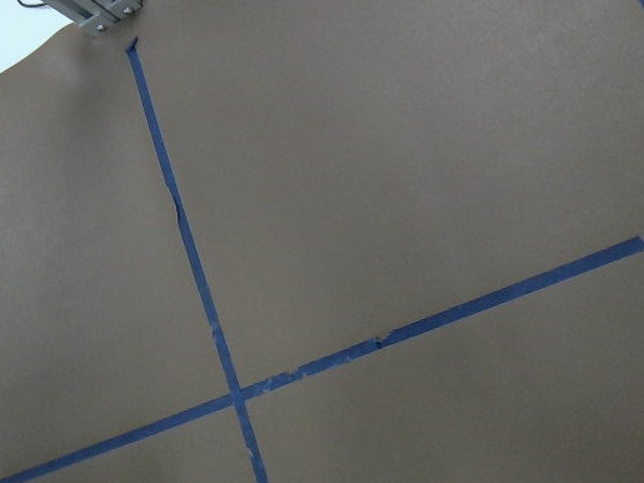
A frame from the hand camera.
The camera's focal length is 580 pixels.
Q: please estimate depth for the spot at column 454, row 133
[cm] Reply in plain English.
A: That's 43.6 centimeters.
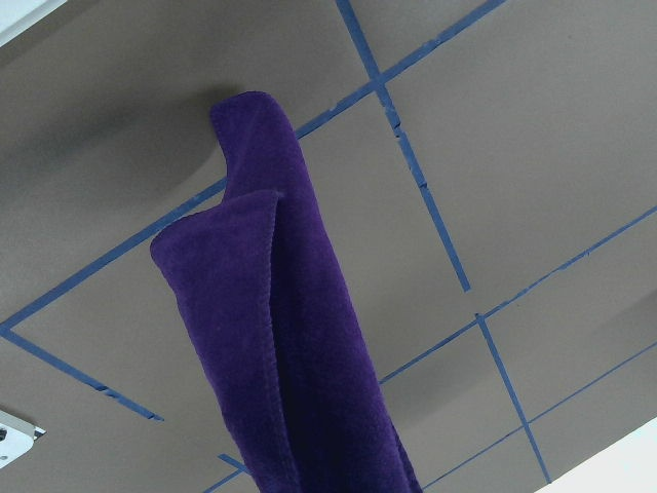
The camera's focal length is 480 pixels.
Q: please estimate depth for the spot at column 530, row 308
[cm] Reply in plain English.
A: That's 69.9 centimeters.
